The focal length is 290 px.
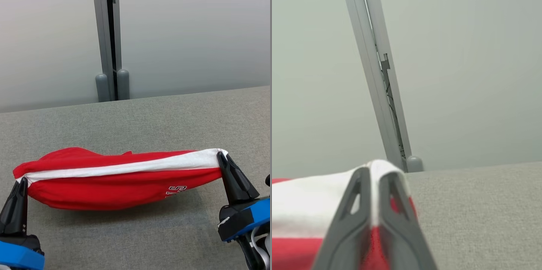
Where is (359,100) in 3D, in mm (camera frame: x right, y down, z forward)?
(-113, -82, 691)

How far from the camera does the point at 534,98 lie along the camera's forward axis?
0.639 meters

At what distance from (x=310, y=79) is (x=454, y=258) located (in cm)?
56.6

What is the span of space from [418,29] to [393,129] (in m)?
0.228

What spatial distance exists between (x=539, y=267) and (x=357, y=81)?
544mm

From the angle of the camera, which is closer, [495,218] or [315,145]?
[495,218]

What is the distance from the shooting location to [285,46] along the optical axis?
66.9 centimetres

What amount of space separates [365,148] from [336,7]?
0.324m

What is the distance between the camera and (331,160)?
0.763m

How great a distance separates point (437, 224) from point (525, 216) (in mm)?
88

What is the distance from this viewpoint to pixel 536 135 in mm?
667

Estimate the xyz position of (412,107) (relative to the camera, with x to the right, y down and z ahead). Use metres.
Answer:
(0.012, -0.065, 0.691)

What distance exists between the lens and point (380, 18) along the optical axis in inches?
24.76

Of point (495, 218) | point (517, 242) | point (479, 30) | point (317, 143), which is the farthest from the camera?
point (317, 143)

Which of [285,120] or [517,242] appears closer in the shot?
[517,242]

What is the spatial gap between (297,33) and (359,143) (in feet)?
0.955

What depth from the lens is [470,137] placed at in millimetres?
694

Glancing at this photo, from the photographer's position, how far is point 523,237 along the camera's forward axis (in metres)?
0.269

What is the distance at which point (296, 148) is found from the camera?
0.766 m

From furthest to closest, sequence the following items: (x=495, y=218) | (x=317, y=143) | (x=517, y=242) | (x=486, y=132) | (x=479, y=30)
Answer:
(x=317, y=143) > (x=486, y=132) > (x=479, y=30) > (x=495, y=218) > (x=517, y=242)

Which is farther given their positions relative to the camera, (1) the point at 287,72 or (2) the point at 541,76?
(1) the point at 287,72

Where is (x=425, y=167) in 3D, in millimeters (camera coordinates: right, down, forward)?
(45, 83, 744)

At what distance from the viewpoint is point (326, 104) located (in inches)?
27.81
